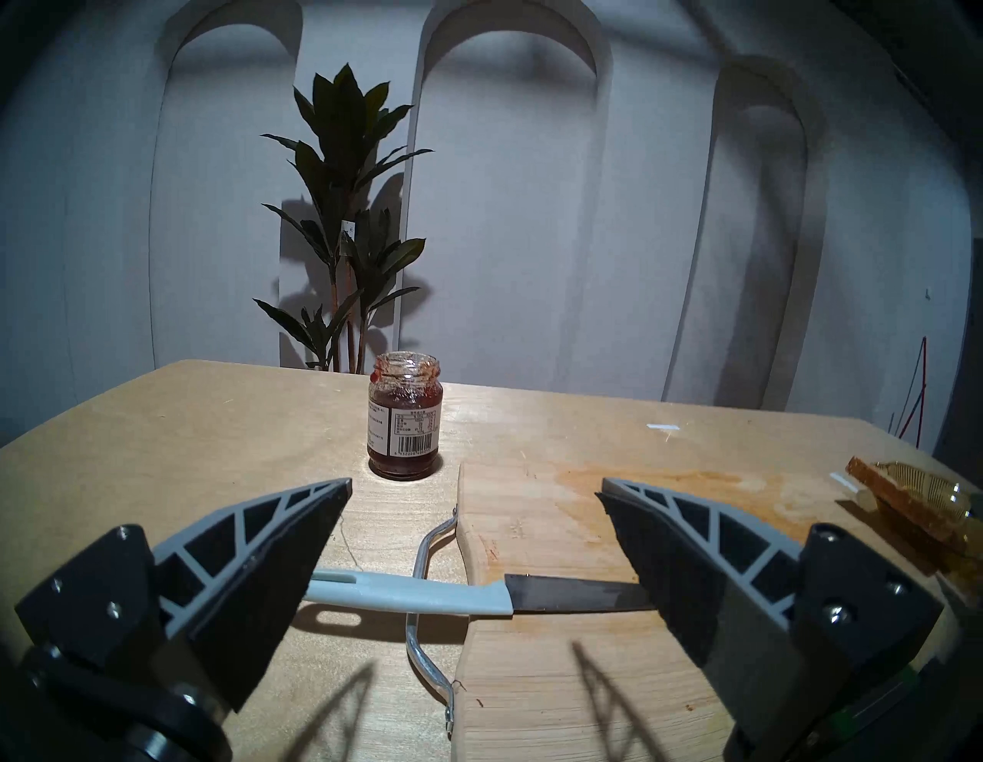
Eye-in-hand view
Operator: When painting this scene from back to front, would the jar be painted after the handle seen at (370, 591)?
Robot: no
Operator: Would the handle need a longer hook than the jar to pull it in to the camera?
Robot: no
Operator: Which of the jar or the handle sits with a smaller gap to the image's upper border?
Robot: the jar
